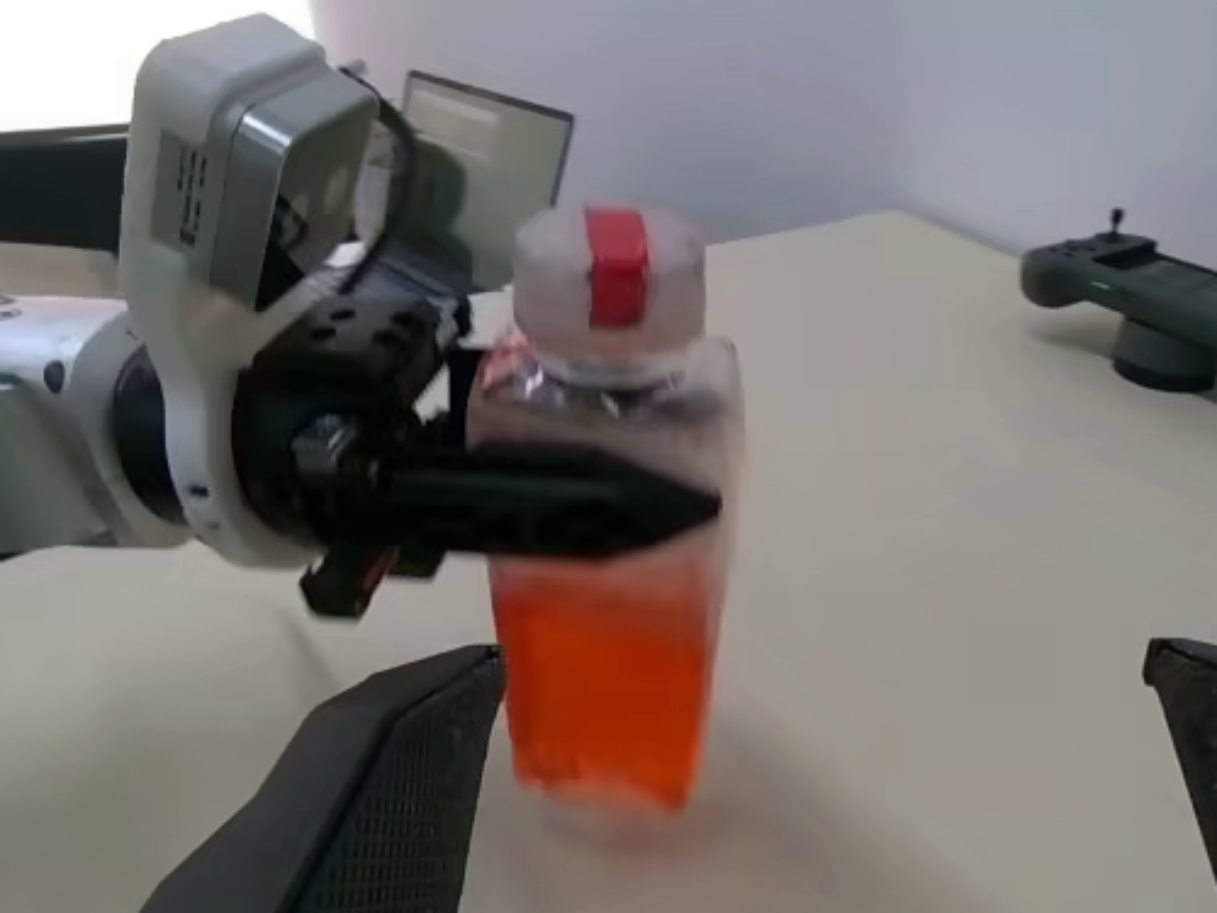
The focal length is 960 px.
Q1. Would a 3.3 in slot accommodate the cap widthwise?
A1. Yes.

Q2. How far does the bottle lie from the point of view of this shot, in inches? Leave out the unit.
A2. 7.8

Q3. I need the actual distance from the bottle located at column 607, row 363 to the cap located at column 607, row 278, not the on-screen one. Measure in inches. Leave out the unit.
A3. 0.7

